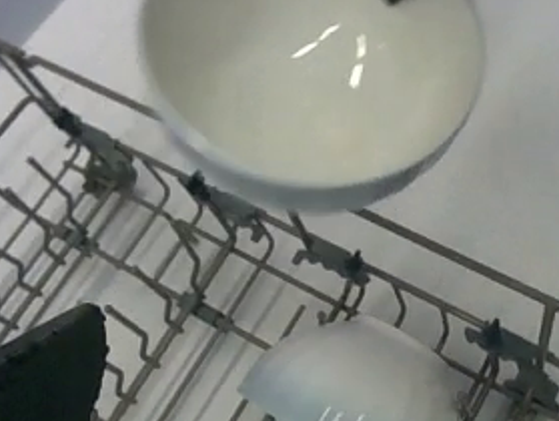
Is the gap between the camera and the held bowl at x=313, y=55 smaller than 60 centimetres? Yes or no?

Yes

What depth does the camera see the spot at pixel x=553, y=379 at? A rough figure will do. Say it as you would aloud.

Forty-five centimetres

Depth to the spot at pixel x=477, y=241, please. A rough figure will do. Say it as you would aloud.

Fifty centimetres

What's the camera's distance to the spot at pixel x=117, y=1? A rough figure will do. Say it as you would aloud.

Seventy centimetres

